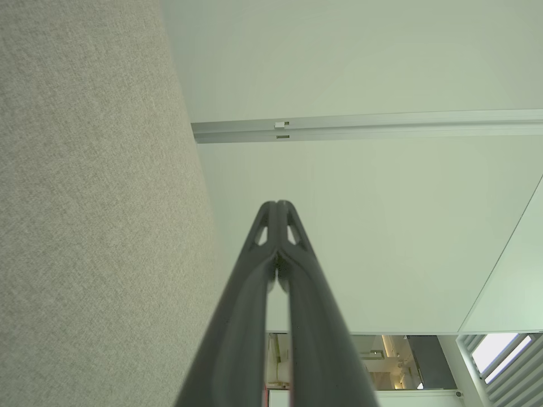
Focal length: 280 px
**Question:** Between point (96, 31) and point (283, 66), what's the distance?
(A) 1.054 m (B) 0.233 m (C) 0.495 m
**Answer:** C

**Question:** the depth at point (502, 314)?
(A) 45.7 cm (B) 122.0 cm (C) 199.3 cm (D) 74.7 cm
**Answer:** B

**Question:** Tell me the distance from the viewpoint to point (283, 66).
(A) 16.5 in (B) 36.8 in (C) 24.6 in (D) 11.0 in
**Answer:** C

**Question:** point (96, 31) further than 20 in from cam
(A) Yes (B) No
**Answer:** B

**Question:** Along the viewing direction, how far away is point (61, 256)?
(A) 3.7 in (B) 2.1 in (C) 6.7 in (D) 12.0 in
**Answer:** C

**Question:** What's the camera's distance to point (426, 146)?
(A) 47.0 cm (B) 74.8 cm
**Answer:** B

